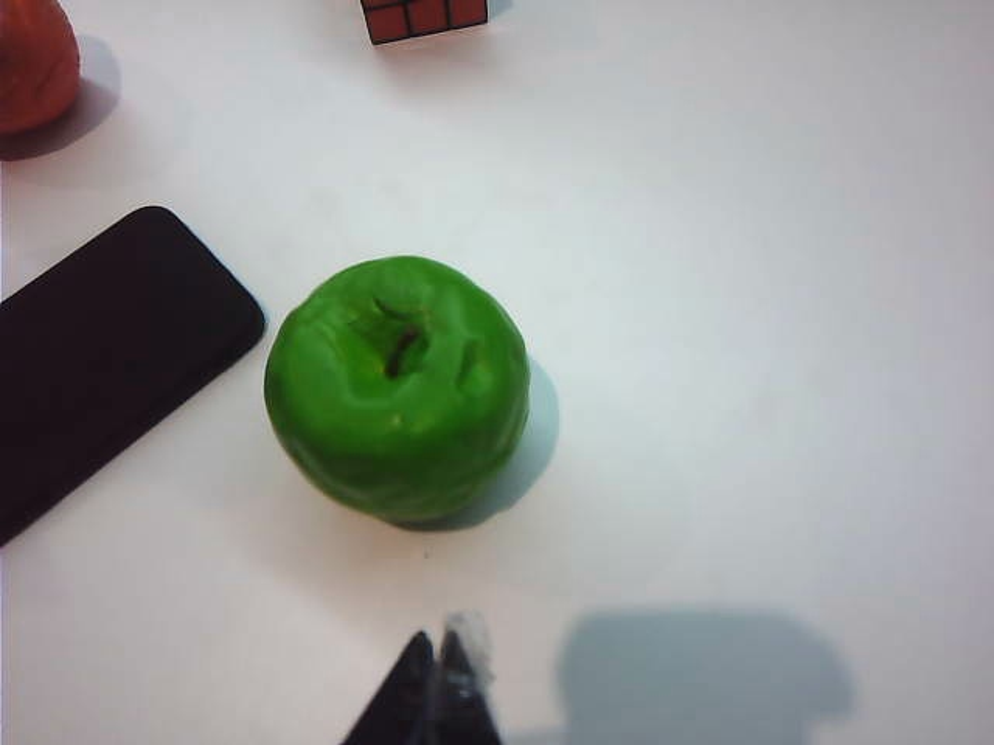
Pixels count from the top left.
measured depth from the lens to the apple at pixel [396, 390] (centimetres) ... 19.6
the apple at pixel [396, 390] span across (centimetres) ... 7.9
